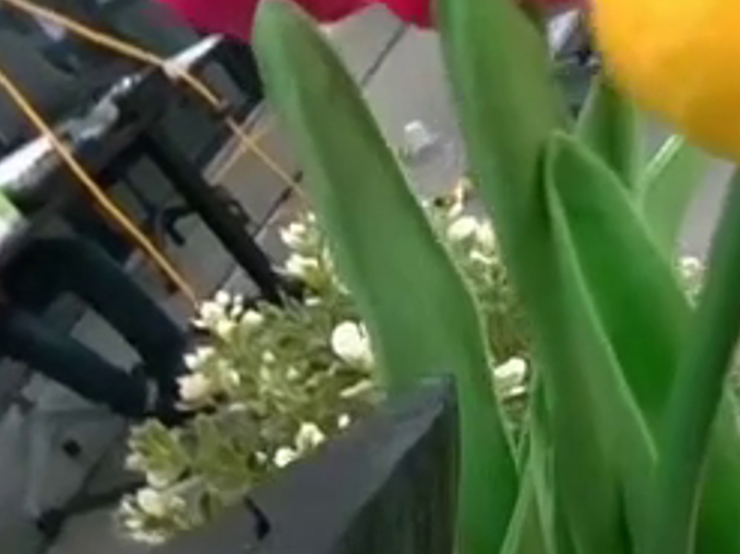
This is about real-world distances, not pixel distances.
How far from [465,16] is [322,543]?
2.42 inches

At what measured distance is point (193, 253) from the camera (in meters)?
3.406

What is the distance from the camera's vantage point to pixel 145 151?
280.4cm

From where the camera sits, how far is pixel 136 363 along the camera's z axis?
2.873m

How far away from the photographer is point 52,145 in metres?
2.470

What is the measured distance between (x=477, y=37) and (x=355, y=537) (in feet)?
0.195

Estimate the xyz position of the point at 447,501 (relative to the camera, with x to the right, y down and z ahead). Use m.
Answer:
(0.008, 0.022, 0.098)

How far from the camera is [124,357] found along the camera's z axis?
2.940m

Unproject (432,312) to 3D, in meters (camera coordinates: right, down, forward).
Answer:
(0.010, 0.005, 0.142)

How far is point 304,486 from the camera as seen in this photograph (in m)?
0.080

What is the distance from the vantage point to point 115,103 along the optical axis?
257.4 centimetres

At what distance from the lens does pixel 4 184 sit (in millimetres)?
2319

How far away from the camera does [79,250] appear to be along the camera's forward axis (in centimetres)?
264.3

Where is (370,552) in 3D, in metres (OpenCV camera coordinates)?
(0.000, 0.021, 0.076)
